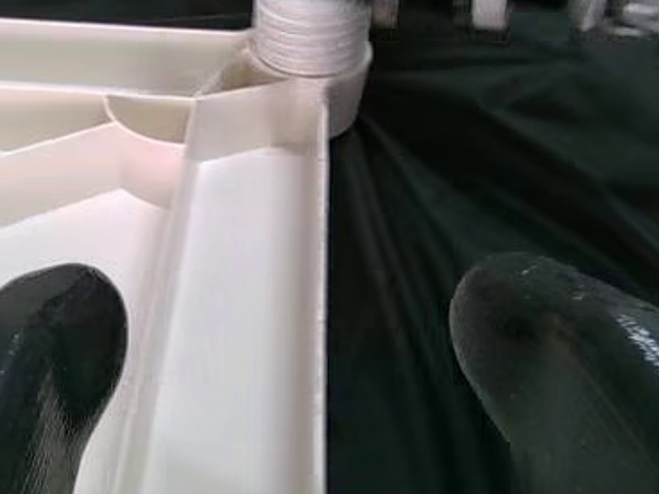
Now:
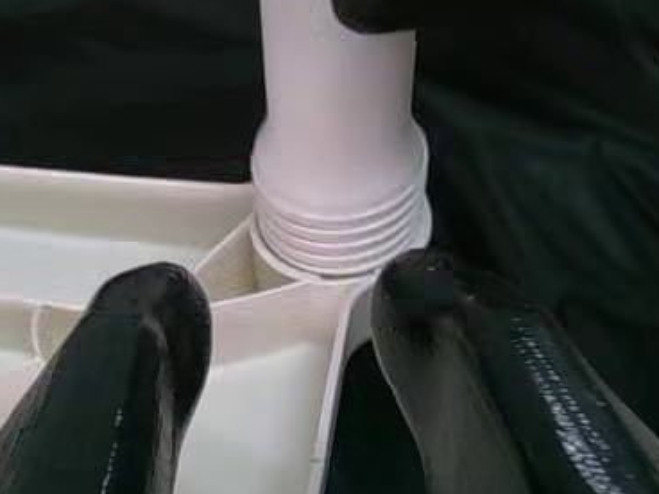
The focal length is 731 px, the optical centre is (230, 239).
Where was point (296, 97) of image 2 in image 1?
moved
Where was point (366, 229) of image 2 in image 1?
hidden
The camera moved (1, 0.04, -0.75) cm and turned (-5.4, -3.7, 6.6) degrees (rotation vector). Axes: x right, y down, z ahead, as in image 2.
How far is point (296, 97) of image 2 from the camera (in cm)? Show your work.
In image 1: it moved, so can't triangulate
Depth ≈ 16.1 cm
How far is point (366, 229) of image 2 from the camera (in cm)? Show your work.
In image 1: hidden, so can't triangulate
Depth ≈ 18.1 cm
